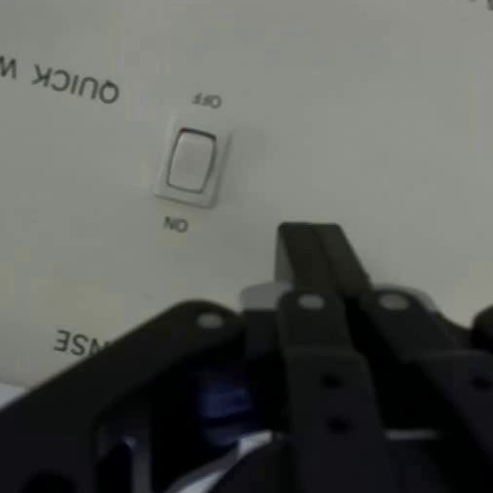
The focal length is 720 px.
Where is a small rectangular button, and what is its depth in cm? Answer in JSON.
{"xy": [191, 165], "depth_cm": 18.4}
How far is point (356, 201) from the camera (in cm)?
18.6
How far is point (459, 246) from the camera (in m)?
0.18
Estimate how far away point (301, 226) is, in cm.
16.4
